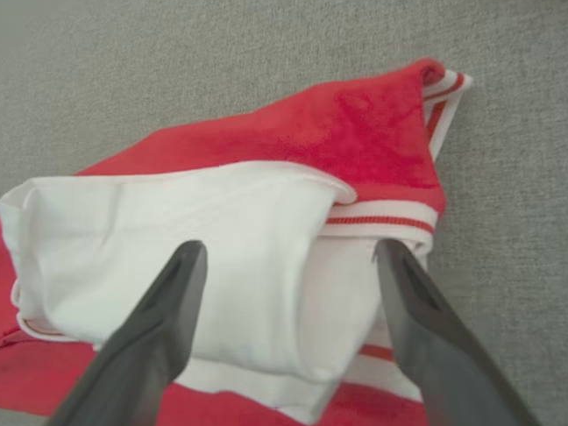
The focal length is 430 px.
Estimate how far from the lens the white fabric at column 170, row 229 is. [inches] Answer: 5.1
From where this photo was taken, how far away is the spot at column 259, row 21 (inches)? Answer: 8.0
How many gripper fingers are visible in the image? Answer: Two gripper fingers
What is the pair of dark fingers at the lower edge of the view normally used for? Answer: It is normally used for grasping and holding objects.
Are the camera and the spot at column 49, row 248 more than 7.4 inches apart? Answer: no
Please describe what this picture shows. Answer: Two dark gripper fingers are positioned over crumpled red and white fabric with striped trim, which lies on a grey textured surface.
